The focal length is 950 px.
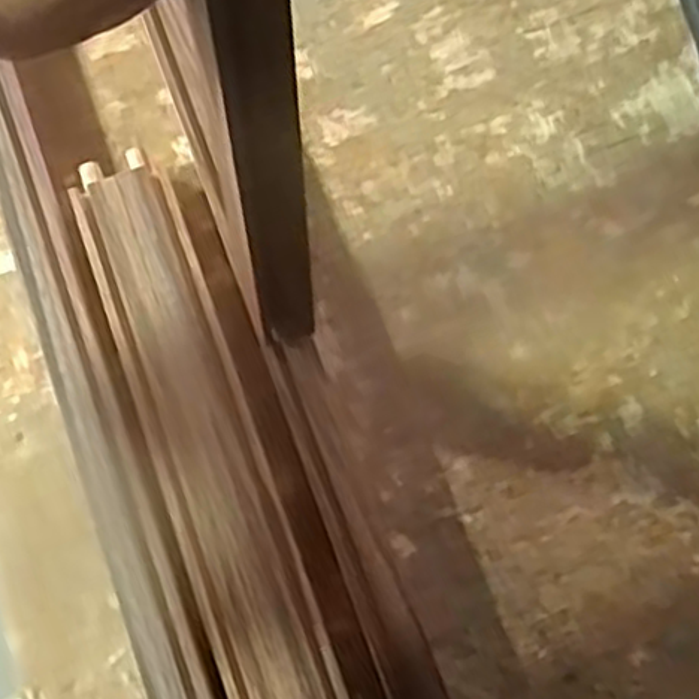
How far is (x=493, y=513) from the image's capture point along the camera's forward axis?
575 millimetres

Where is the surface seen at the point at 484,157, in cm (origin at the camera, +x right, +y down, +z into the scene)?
(9.2, -13.0, 64.4)

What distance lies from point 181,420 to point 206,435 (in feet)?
0.06

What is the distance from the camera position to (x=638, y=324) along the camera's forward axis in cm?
60.6

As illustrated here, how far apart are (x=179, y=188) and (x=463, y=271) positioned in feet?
0.64

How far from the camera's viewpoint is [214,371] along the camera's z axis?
55.3cm

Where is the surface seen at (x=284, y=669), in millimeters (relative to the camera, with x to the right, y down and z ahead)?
(-35, 171, 507)

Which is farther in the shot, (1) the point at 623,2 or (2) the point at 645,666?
(1) the point at 623,2

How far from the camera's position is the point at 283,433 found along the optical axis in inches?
22.67

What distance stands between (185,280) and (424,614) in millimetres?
242

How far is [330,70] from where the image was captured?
2.160 feet

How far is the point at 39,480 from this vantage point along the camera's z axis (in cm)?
57.6

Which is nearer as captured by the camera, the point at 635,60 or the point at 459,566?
the point at 459,566

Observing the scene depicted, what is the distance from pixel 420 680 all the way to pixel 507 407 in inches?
6.82

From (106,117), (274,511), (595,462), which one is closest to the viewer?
(274,511)

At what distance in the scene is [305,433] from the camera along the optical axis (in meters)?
0.54

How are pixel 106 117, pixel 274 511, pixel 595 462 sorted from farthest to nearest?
pixel 106 117 → pixel 595 462 → pixel 274 511

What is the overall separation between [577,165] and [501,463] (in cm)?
21.5

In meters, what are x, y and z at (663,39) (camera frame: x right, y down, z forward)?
(0.223, -0.220, 0.672)

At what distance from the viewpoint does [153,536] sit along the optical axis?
20.62 inches

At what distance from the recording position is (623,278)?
2.023 feet

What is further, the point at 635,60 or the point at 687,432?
the point at 635,60

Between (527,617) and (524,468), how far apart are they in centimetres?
8.8
